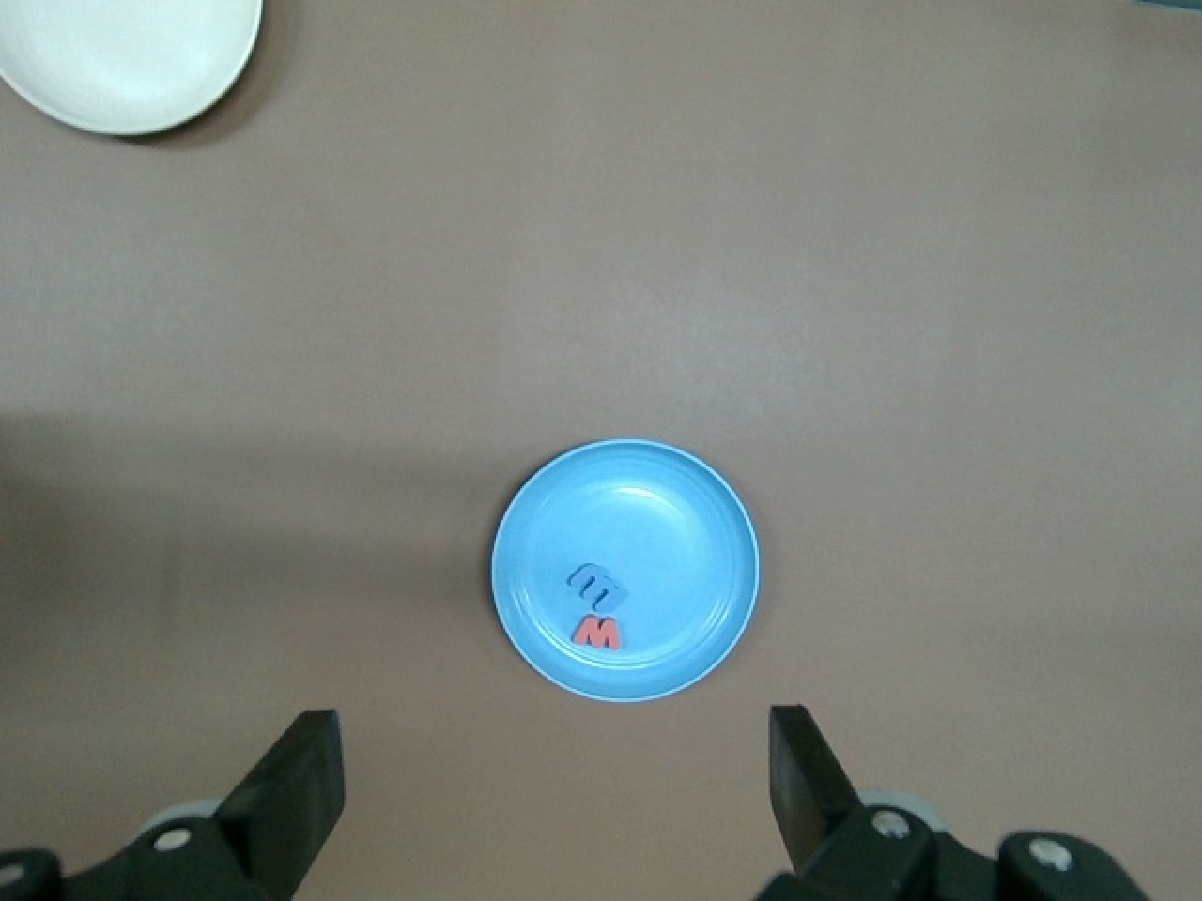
need width of the sky blue plate
Approximately 7.7 in.

In this picture, how far from the camera is the sky blue plate?
Approximately 21.7 in.

